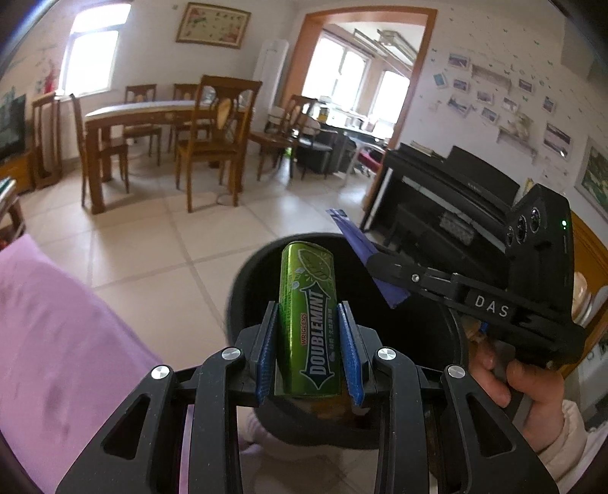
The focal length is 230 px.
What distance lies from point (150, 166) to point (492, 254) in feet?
10.806

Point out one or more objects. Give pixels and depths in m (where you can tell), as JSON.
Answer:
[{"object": "open black trash bin", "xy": [247, 281], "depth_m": 0.226}, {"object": "green Doublemint gum pack", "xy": [310, 319], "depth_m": 0.100}, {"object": "purple cloth", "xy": [57, 342]}, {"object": "blue wrapper", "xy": [361, 247], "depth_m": 0.160}, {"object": "black piano", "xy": [448, 198], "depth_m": 1.228}]

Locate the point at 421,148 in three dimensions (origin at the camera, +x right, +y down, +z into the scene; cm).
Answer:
(85.4, -77.4, 145.4)

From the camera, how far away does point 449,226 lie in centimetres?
122.8

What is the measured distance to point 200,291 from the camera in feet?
3.525

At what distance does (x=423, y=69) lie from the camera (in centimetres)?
145.5

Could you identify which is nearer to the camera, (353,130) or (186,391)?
(186,391)

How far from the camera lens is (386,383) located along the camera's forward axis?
65 mm

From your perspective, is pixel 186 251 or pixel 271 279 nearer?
pixel 271 279

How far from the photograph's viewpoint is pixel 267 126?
2923mm

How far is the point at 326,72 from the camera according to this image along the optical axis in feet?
10.050

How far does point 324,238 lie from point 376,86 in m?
4.882

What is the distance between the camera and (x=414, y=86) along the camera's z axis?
1585mm

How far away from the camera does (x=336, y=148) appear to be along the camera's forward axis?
2751 millimetres

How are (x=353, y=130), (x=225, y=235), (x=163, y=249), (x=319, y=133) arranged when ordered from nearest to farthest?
(x=163, y=249) → (x=225, y=235) → (x=319, y=133) → (x=353, y=130)

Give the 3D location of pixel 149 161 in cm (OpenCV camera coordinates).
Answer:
(-186.6, -110.6, 220.4)

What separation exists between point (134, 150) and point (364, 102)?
4.044 metres

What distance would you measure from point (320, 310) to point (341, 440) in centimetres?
10.4
